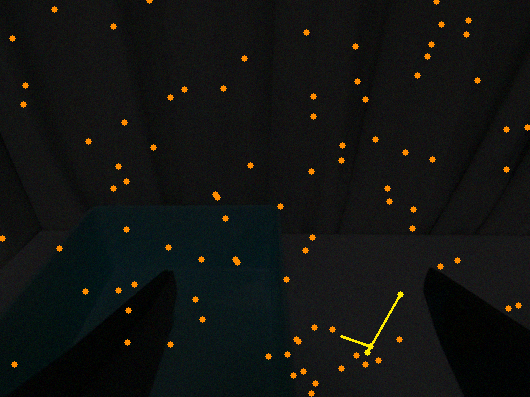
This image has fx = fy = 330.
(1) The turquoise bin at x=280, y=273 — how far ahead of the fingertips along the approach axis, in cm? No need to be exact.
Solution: 17 cm
